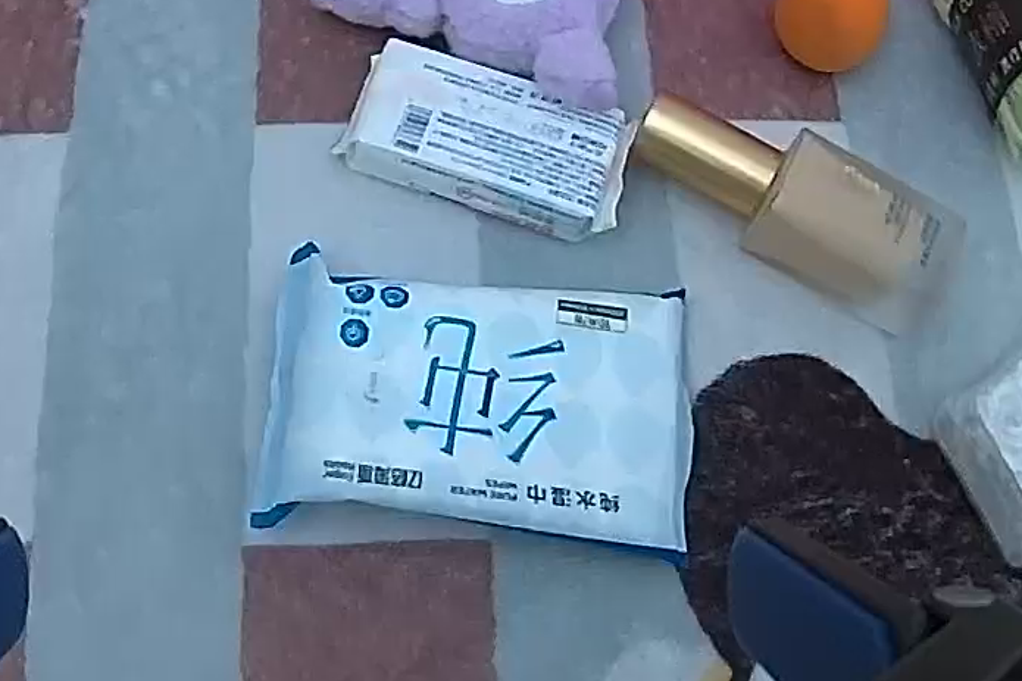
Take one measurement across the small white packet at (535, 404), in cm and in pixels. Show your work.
Physical span: about 12.2 cm
Edge pixels: (270, 384), (690, 417)
Span in the image = sqrt((690 - 270)^2 + (417 - 384)^2) = 421 px
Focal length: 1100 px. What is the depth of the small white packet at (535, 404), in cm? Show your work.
Distance = focal length * physical span / span in the image = 1100 * 12.2 / 421 = 31.9 cm
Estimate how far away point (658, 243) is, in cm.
34.7
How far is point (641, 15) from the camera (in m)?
0.380
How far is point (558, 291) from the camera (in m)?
0.323
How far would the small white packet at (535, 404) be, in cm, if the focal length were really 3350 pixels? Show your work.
Distance = focal length * physical span / span in the image = 3350 * 12.2 / 421 = 97.1 cm
